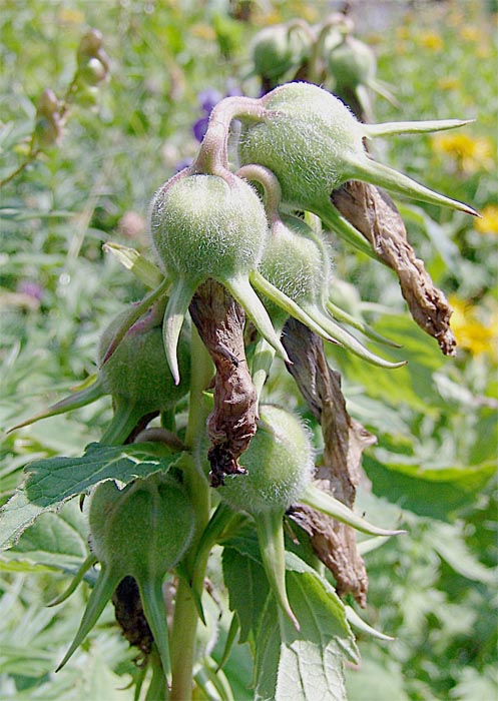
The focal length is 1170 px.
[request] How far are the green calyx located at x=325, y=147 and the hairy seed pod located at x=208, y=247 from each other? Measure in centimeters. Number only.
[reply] 2.7
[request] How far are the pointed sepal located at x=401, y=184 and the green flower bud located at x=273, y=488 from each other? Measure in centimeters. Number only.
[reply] 5.2
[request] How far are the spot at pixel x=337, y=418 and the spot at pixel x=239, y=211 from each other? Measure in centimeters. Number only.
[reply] 4.9
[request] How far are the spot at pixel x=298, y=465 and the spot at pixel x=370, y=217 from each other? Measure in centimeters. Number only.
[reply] 4.2
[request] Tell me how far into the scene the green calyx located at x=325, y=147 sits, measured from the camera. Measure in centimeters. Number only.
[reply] 18.1
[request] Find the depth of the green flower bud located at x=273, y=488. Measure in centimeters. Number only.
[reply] 18.6
